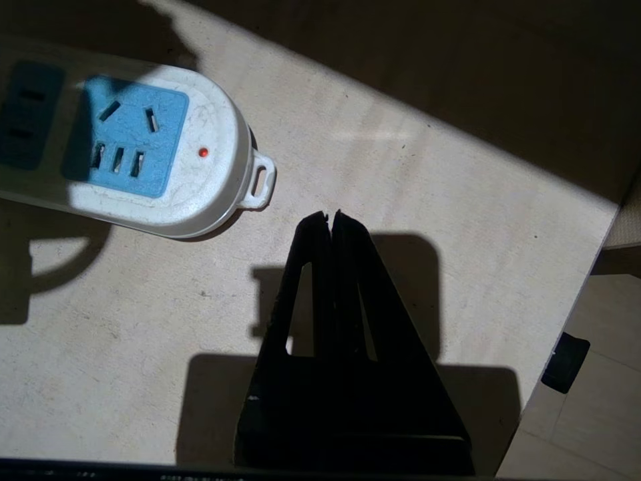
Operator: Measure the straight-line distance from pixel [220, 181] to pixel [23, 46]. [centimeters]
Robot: 7.8
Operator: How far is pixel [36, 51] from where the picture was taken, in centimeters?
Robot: 13.0
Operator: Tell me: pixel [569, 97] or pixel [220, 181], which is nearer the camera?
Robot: pixel [220, 181]
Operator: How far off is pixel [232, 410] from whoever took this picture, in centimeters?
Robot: 15.0
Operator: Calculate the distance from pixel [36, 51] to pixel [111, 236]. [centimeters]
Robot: 6.6
